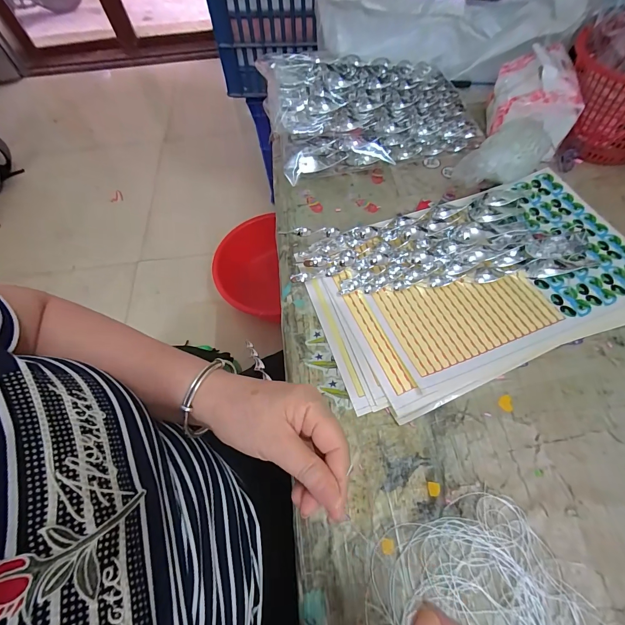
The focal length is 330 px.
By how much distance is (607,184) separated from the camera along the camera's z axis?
1.545ft

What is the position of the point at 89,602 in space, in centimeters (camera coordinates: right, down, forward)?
(-10.1, 13.2, 15.0)

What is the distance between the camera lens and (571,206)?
1.430 feet

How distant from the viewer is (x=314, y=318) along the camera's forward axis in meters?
0.387

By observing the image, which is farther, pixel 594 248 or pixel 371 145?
pixel 371 145

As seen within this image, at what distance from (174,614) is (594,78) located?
697 millimetres

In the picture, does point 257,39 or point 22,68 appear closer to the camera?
point 257,39

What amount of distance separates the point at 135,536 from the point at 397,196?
19.02 inches

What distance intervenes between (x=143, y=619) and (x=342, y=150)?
21.07 inches

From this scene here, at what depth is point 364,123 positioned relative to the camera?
0.479 metres

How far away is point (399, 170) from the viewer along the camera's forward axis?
0.505 metres

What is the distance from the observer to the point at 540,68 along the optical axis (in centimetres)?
46.6

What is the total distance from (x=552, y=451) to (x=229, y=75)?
121.4 centimetres

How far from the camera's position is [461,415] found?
0.320 m

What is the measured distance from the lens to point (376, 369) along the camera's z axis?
33.9 centimetres

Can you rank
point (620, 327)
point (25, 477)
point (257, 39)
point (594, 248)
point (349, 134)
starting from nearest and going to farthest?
point (25, 477) < point (620, 327) < point (594, 248) < point (349, 134) < point (257, 39)

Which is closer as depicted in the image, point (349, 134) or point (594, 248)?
point (594, 248)

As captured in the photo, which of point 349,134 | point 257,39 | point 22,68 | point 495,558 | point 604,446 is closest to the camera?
point 495,558

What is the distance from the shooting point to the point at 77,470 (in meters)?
0.171

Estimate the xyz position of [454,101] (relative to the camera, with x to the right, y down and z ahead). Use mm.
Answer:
(234, -347, 537)

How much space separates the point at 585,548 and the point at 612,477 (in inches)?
2.66

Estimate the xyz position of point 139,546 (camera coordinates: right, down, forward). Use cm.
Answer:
(-9.1, 12.3, 17.3)

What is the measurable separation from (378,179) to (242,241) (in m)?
0.768
